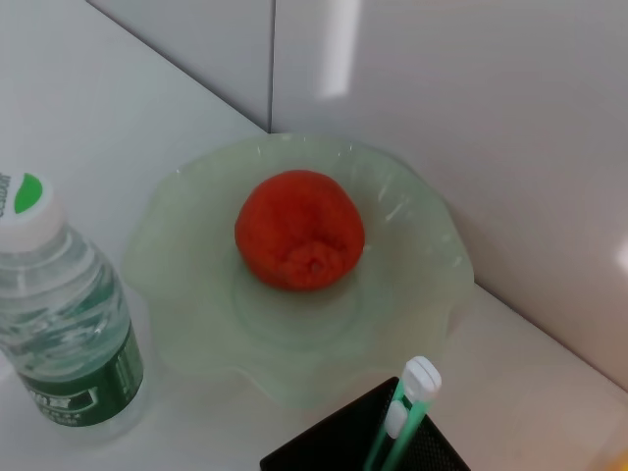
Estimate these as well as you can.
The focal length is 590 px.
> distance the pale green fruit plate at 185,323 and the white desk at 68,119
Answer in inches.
9.5 in
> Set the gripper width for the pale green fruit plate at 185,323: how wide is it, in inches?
8.7 in
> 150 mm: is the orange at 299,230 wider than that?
Nope
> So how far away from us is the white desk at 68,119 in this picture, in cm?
52.2 cm
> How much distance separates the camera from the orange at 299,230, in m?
0.392 m
